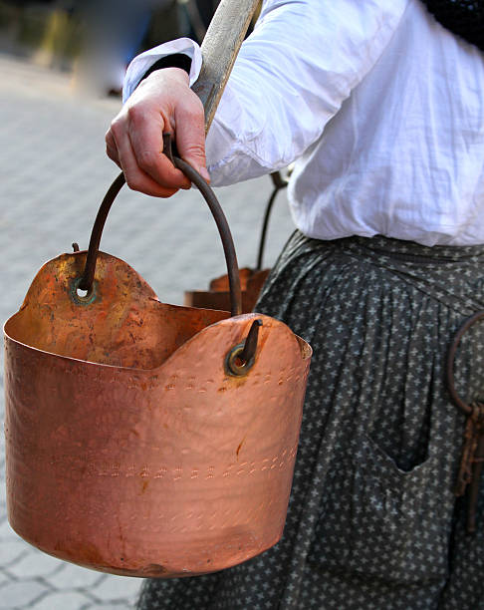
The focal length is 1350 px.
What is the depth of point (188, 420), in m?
1.126
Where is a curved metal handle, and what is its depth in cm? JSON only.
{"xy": [211, 205], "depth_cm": 114.8}
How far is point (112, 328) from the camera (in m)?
1.361
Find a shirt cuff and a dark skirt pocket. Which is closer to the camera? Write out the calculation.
Shirt cuff: pixel (156, 56), depth ~ 127.4 cm
Dark skirt pocket: pixel (381, 519), depth ~ 149.6 cm
Compare the depths: 127.4 < 149.6
Answer: shirt cuff
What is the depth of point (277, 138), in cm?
134.6
